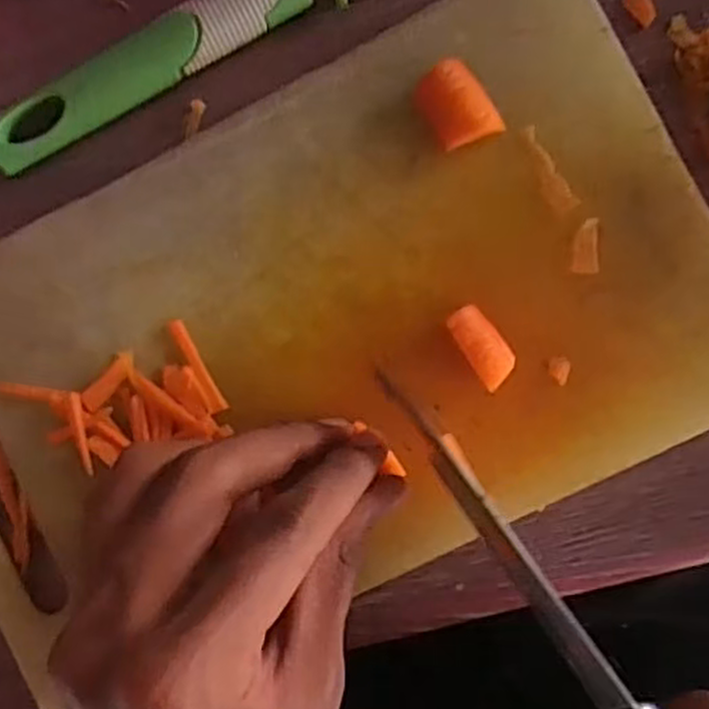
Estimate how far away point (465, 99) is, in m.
0.223
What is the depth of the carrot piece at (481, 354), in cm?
22.5
